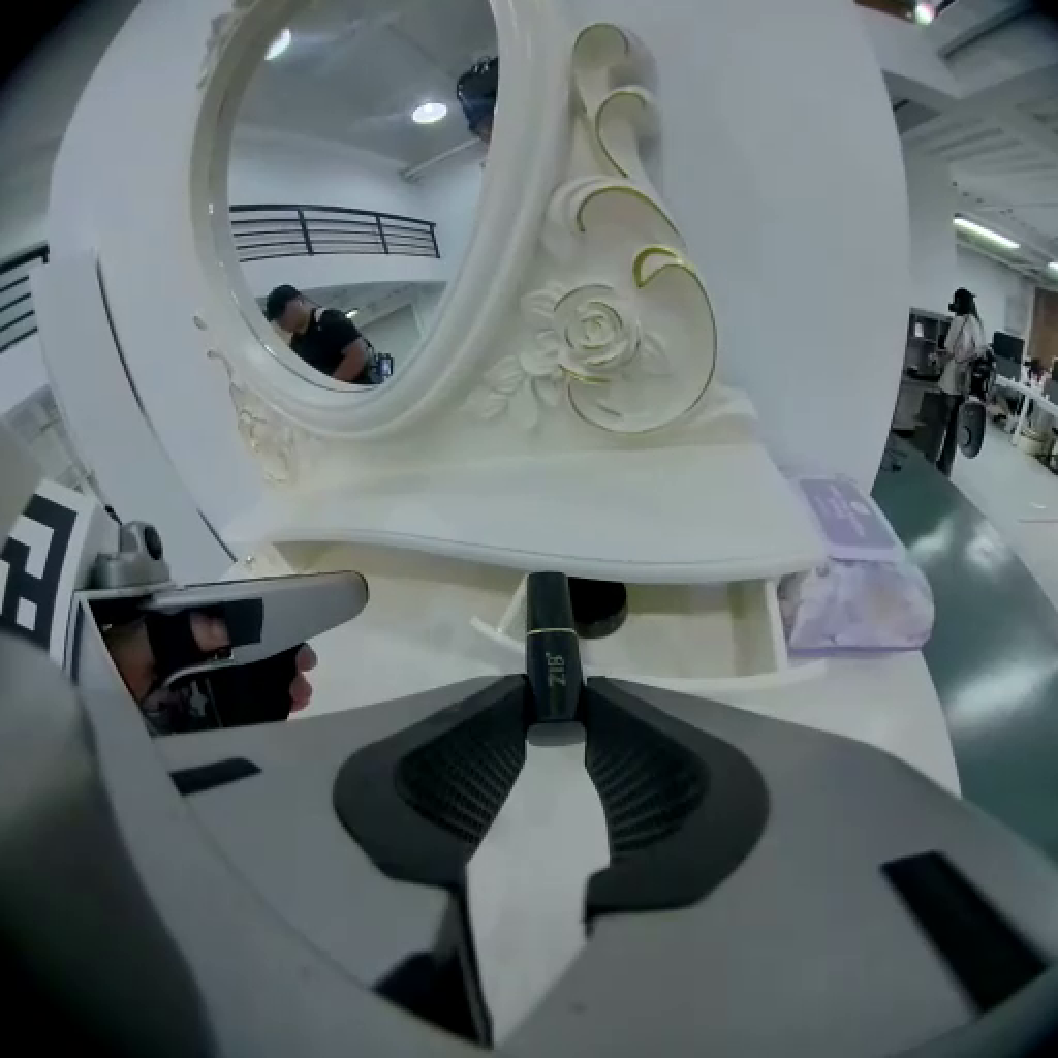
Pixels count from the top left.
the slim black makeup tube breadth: 0.8 inches
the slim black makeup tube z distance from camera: 4.6 inches
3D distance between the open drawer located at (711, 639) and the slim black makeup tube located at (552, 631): 5.0 inches
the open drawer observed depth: 7.3 inches
